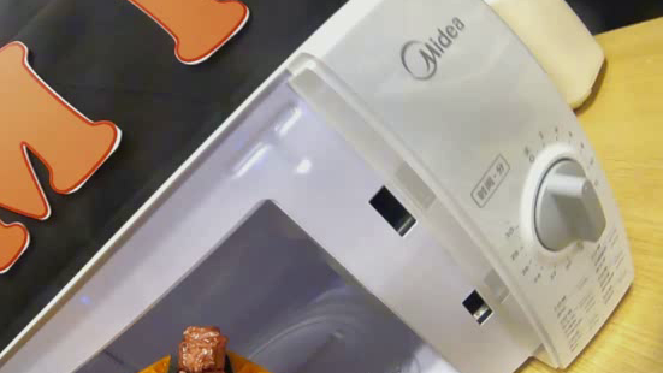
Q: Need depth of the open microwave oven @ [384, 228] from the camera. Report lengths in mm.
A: Its depth is about 162 mm.
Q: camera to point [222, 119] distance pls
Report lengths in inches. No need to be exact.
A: It's roughly 25 in from the lens.
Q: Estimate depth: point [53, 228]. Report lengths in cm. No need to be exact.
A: That's 54 cm.
